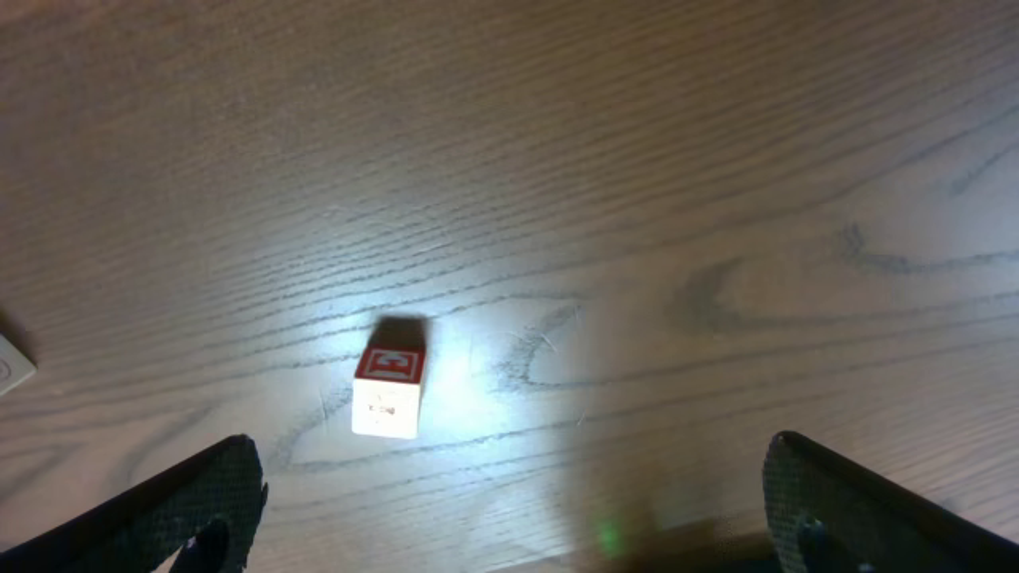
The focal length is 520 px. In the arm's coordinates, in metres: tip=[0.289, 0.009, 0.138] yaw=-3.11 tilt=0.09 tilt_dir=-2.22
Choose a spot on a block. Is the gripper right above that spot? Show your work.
Block: at (390, 368)
Going straight down, the gripper lands at: (488, 243)
Offset right in the image ≈ -0.046 m
Offset up in the image ≈ -0.055 m
Image right, in the arm's axes = (cos(yaw), sin(yaw)) = (cos(-3.11), sin(-3.11)) = (-1.000, -0.032)
Image up, in the arm's axes = (-sin(yaw), cos(yaw)) = (0.032, -1.000)
Move = offset right × image right + offset up × image up = -0.046 × (-1.000, -0.032) + (-0.055) × (0.032, -1.000) = (0.044, 0.056) m
Goal = tip + move = (0.289, 0.009) + (0.044, 0.056) = (0.333, 0.065) m
Length of the move = √(0.044² + 0.056²) = 0.071 m
Lined up (within 0.02 m)? 0.071 ≥ 0.02, so no
